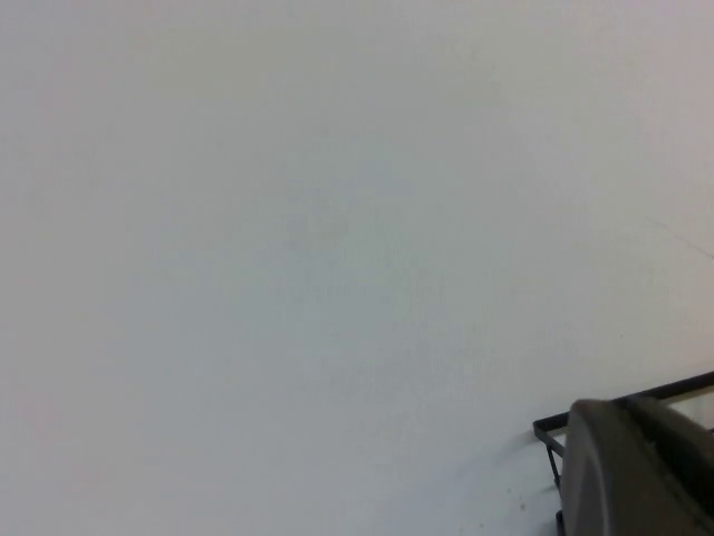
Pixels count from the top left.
Operator: How far does the surface at [607, 505] lie from the point of view of this shot? Use cm. Return JSON.
Robot: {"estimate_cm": 8.6}
Operator: How far is the surface at [694, 491] from me, looking through this camera? Use cm. Return JSON.
Robot: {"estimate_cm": 8.8}
Operator: Which would the camera see as farther away: the surface at [626, 508] or the surface at [581, 455]? Return JSON.
Robot: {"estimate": "surface at [581, 455]"}
